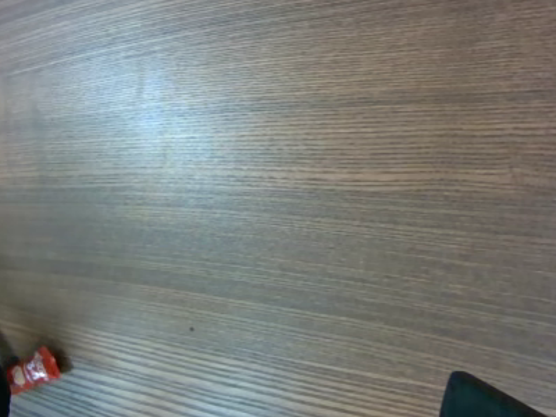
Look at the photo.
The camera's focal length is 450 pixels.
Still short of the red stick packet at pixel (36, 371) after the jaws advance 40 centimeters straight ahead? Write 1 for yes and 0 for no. 0
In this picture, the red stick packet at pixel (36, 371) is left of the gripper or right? left
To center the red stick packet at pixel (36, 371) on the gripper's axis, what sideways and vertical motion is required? 17.6 centimeters left, then 22.4 centimeters down
